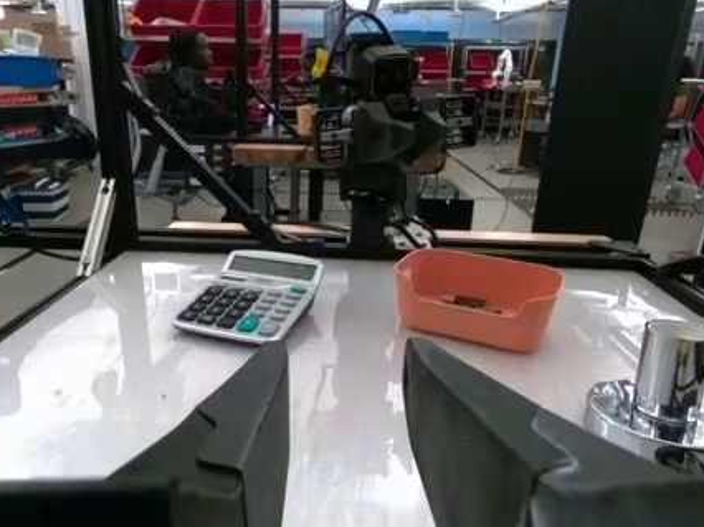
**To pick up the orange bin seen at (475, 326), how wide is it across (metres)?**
Approximately 0.148 m.

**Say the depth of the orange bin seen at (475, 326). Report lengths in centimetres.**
It's roughly 51.3 cm from the lens.

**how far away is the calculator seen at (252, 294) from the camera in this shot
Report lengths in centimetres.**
58.3 cm or so.

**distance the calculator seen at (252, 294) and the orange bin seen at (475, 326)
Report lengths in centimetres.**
Around 23.1 cm, point to point.

